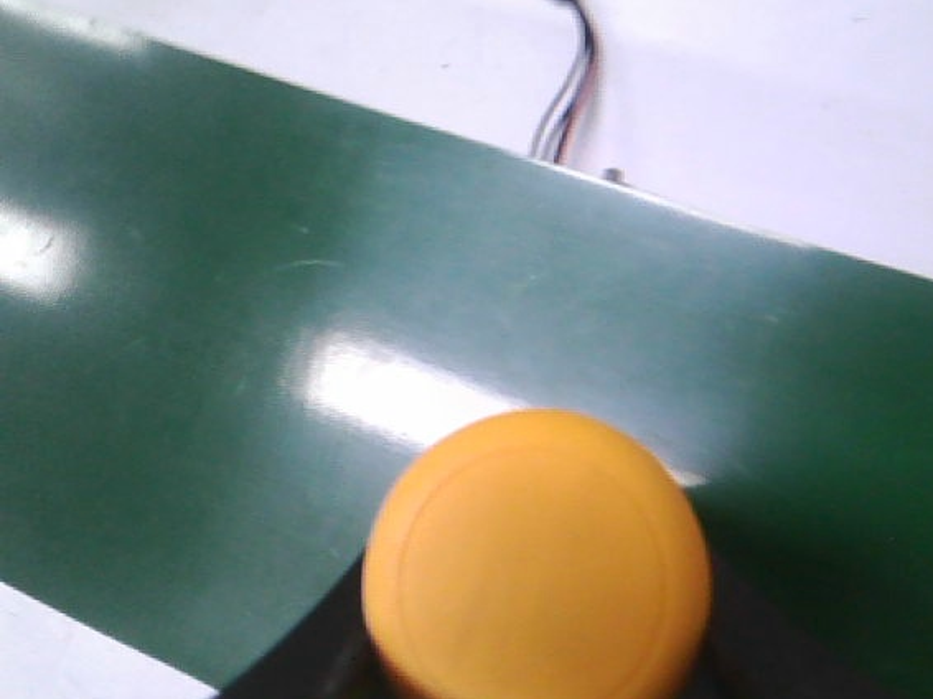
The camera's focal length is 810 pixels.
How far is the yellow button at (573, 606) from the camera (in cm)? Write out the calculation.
Physical size ≈ 3.5 cm
Edges: (381, 510), (691, 665)
Apparent size = √((691 - 381)² + (665 - 510)²) = 347 px
Distance = focal length × physical size / apparent size = 810 × 3.5 / 347 = 8.2 cm
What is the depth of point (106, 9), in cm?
32.4
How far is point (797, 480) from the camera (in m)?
0.18
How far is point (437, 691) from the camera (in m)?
0.07
